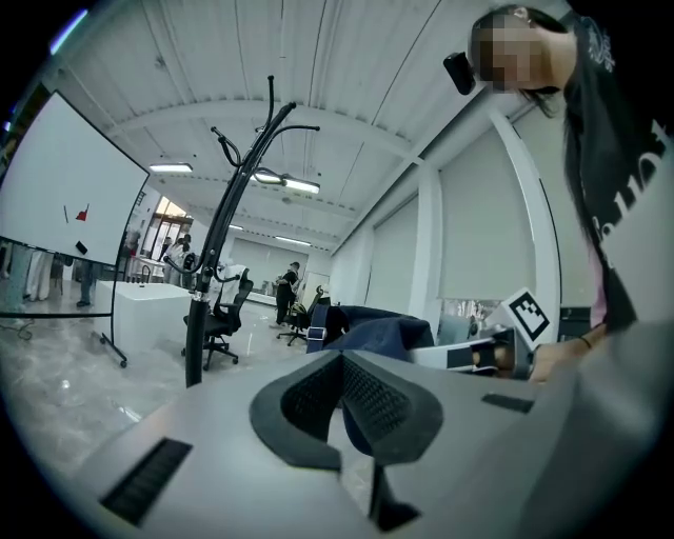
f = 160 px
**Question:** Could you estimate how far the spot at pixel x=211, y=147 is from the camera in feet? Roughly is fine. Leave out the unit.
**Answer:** 6

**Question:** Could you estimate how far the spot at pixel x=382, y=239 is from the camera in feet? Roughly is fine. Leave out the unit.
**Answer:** 9

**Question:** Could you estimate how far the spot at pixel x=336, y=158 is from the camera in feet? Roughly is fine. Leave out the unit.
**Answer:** 7

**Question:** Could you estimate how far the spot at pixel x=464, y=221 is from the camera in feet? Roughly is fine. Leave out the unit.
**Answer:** 4

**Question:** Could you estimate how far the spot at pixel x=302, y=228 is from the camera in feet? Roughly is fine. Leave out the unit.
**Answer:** 15

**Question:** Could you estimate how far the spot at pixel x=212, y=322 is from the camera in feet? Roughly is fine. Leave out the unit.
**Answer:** 5

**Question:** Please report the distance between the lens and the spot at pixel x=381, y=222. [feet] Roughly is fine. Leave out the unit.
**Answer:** 10

